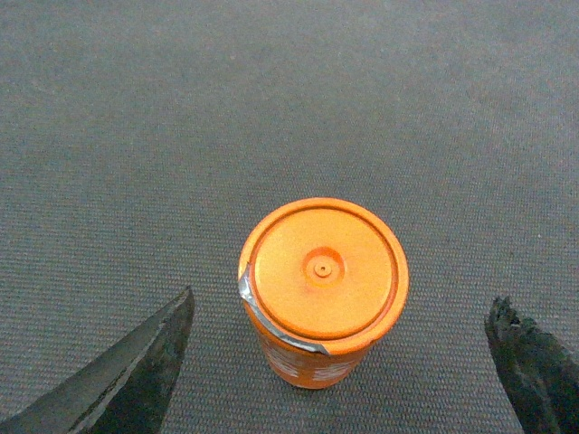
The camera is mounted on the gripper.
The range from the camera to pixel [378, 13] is 34.2 centimetres.
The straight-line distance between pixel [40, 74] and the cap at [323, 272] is 29.7 centimetres.
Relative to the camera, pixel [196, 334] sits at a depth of 16.8 centimetres.
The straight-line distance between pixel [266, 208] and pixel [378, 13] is 25.3 centimetres.
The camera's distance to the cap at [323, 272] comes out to 9.6 centimetres.
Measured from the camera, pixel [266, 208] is 20.6 centimetres away.
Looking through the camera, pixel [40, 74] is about 27.4 centimetres away.
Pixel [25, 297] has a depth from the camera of 17.6 centimetres.
